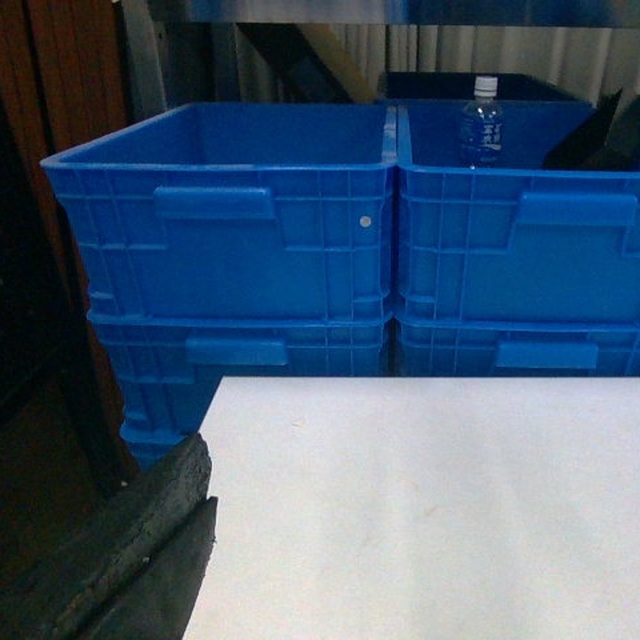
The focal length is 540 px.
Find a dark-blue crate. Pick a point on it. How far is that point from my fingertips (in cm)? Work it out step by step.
Where the fingertips would meet: pixel (436, 454), depth ≈ 10.0 cm
Dark-blue crate: pixel (222, 210), depth ≈ 46.5 cm
Ahead = object depth − fingertip depth = 46.5 − 10.0 = 36.5 cm
Right of the fingertips ≈ -15.4 cm
Down from the fingertips ≈ -12.9 cm
Distance = √(ahead² + right² + down²) = √(36.5² + (-15.4)² + (-12.9)²) = 41.7 cm
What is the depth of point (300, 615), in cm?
33.3
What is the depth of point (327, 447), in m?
0.47
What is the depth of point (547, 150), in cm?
85.7
